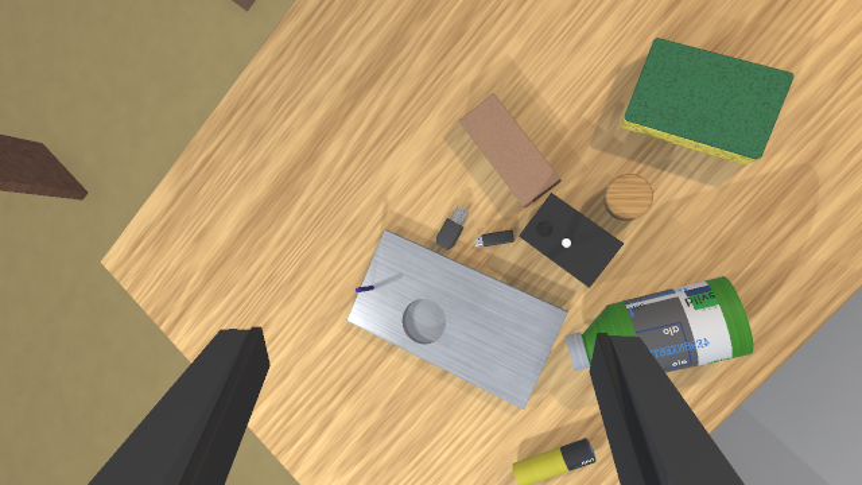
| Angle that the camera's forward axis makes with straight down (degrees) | 15 |
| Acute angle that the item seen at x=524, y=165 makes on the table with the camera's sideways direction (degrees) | 54 |
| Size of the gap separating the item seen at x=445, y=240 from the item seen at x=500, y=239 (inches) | 0.5 |
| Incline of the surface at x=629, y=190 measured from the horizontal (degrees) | 0 |
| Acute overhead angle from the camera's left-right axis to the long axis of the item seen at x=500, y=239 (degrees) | 9 |
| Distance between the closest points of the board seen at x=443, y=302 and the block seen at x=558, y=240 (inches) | 1.1 |
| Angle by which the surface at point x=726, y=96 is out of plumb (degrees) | 90 |
